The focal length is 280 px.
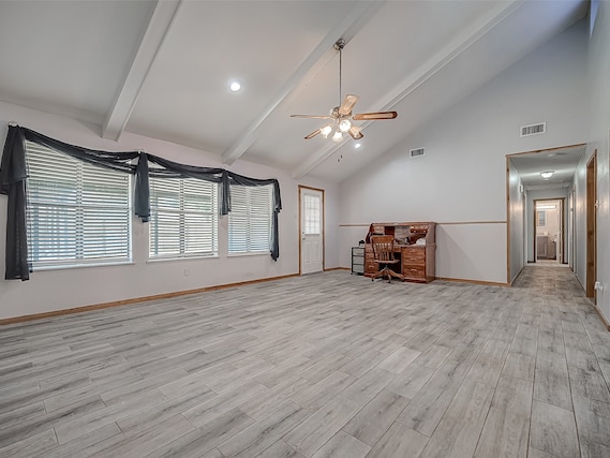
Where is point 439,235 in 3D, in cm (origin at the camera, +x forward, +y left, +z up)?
(637, -303, -15)

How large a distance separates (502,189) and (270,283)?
16.6 feet

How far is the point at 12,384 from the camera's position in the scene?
6.62 ft

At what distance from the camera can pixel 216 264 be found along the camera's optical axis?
536cm

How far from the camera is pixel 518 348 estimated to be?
2.63m

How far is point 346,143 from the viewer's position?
6.28 metres

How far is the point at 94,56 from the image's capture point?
3.14 metres

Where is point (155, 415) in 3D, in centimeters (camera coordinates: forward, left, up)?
(165, 89, -111)

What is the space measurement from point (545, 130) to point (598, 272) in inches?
113

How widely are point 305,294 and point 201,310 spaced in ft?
5.81

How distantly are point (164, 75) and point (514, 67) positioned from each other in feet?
20.6

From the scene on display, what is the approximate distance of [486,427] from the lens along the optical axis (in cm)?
155

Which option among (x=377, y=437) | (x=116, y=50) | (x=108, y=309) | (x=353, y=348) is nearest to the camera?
(x=377, y=437)

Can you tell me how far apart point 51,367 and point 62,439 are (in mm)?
1137

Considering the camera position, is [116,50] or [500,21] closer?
[116,50]

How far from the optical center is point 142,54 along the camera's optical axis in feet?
10.0

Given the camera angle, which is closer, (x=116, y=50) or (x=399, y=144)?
(x=116, y=50)

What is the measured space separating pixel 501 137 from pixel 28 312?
819cm

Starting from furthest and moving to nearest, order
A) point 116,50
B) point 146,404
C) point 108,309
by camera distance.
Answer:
point 108,309, point 116,50, point 146,404

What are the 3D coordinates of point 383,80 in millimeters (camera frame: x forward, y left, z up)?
(4844, -1348, 2553)

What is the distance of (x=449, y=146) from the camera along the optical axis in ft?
20.4

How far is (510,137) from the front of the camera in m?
5.53

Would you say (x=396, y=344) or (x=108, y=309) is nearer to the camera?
(x=396, y=344)
